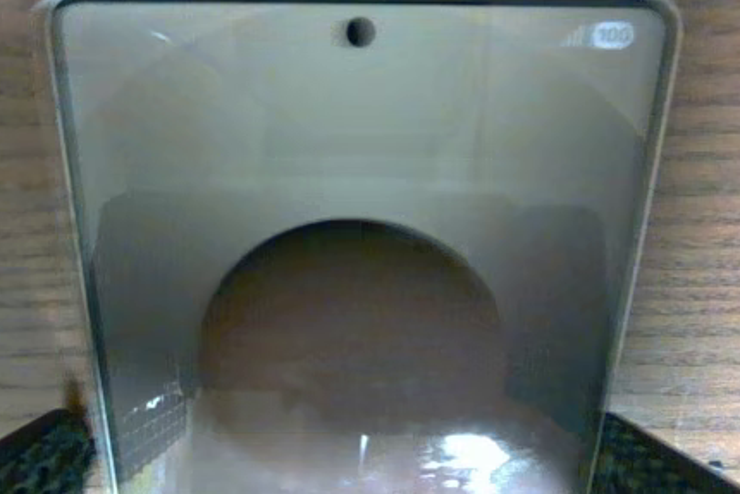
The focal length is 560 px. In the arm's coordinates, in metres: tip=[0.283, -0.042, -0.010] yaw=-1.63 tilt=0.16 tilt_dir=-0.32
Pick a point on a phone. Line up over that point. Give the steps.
Phone: at (362, 154)
Spot straight below the gripper: (328, 442)
Offset right in the picture ≈ 0.004 m
Offset up in the picture ≈ 0.049 m
Picture right, in the arm's axes = (cos(yaw), sin(yaw)) = (cos(-1.63), sin(-1.63)) = (-0.059, -0.998)
Picture up, in the arm's axes = (-sin(yaw), cos(yaw)) = (0.998, -0.059)
Move = offset right · picture right + offset up · picture up = 0.004 · (-0.059, -0.998) + 0.049 · (0.998, -0.059) = (0.049, -0.007) m
Target = tip + move = (0.283, -0.042) + (0.049, -0.007) = (0.332, -0.049) m
Distance to move = √(0.049² + (-0.007)²) = 0.049 m
Lined up before moving (within 0.02 m)? 0.049 ≥ 0.02, so no
